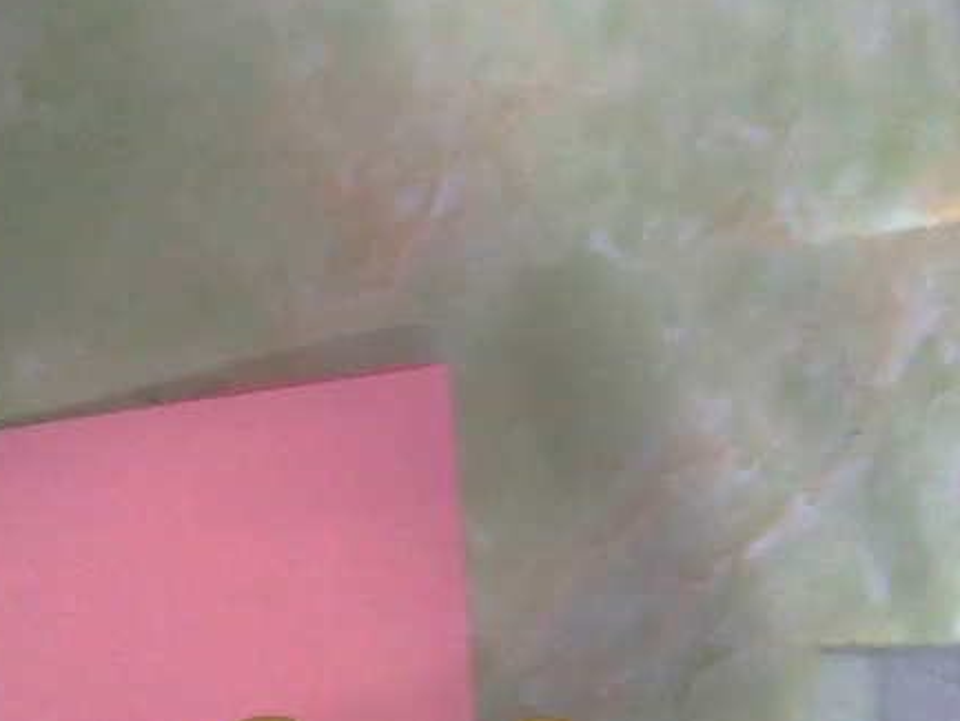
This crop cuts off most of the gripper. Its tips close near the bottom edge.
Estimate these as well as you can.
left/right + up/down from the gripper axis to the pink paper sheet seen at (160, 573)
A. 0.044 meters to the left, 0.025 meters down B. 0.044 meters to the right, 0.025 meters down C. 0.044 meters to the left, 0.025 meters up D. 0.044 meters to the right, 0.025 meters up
A. 0.044 meters to the left, 0.025 meters down
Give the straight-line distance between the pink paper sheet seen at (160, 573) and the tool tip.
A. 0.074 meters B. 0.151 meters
A. 0.074 meters
